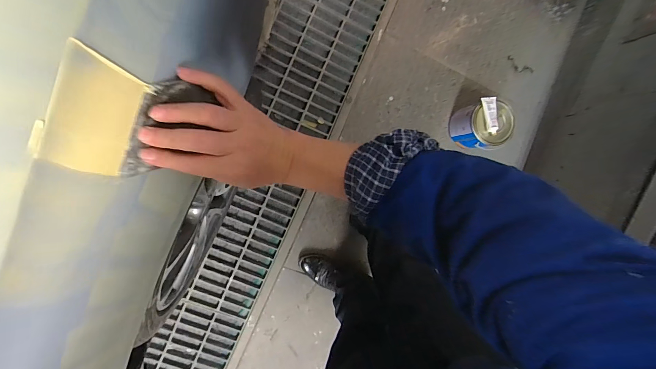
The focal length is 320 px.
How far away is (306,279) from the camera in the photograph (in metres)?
1.135

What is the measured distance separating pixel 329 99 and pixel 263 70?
234 millimetres

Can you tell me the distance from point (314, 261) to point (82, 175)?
90.8cm

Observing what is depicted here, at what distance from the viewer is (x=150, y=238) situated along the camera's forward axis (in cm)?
34.7

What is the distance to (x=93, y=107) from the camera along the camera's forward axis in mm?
235

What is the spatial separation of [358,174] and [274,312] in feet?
3.099

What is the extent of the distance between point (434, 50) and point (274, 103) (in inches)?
23.04

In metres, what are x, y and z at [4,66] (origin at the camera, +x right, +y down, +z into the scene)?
(-0.186, -0.068, 0.186)

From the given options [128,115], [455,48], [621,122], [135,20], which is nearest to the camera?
[135,20]

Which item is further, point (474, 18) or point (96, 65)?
point (474, 18)

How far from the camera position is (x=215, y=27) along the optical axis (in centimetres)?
33.3

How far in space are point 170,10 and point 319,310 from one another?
106.3cm

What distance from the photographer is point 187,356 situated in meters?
1.103

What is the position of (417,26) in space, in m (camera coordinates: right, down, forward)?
(0.311, -0.550, 1.129)

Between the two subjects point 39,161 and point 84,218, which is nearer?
point 39,161

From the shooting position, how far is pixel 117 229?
0.297 meters

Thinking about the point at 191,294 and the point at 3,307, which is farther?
the point at 191,294

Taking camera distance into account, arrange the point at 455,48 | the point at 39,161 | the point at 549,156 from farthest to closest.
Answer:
1. the point at 455,48
2. the point at 549,156
3. the point at 39,161

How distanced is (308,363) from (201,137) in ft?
3.631

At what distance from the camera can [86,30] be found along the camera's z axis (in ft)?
0.684

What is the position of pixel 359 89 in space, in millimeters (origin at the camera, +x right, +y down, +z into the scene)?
(108, -328, 1119)

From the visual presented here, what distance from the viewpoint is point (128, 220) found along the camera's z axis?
305mm

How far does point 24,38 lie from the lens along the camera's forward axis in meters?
0.187
